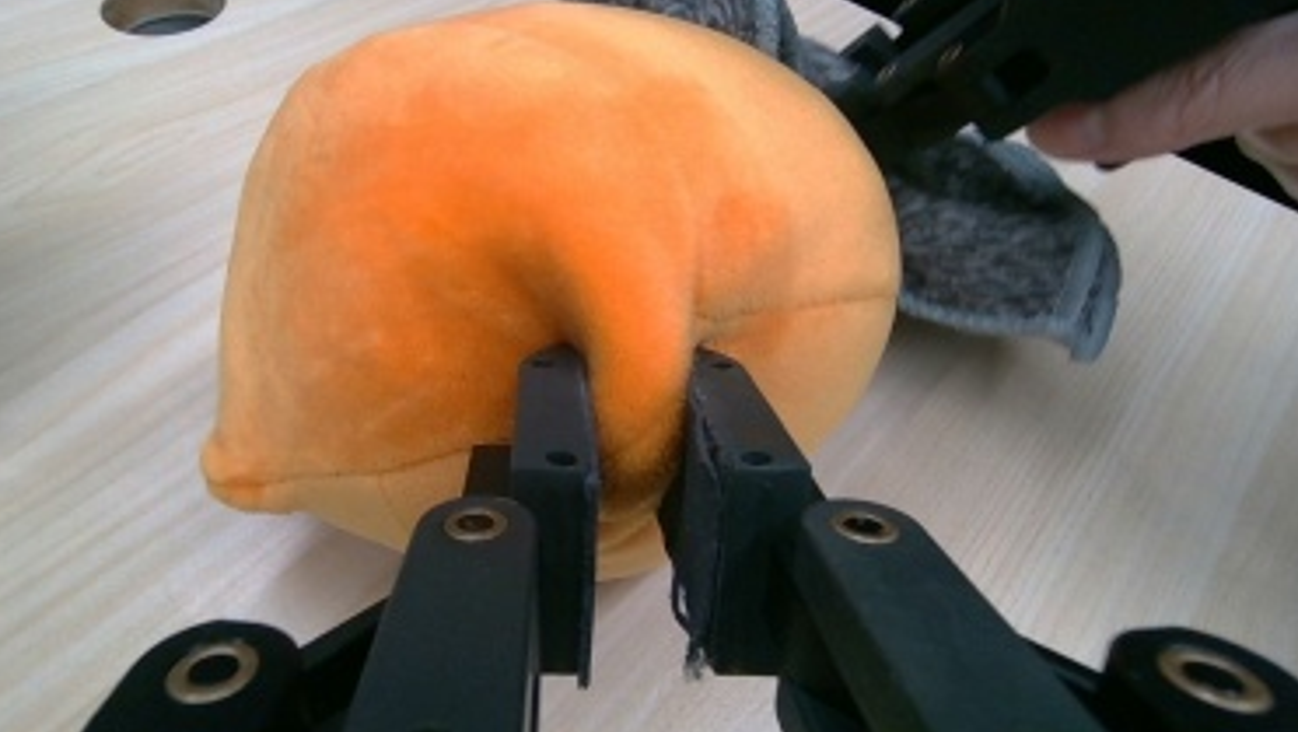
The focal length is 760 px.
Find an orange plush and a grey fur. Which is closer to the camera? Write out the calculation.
Orange plush: pixel (554, 250), depth ~ 8.7 cm
Grey fur: pixel (991, 232), depth ~ 18.2 cm
Depths: 8.7 < 18.2
Answer: orange plush
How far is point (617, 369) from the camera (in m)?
0.088
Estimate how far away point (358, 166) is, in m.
0.096
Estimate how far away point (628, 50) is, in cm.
9.4
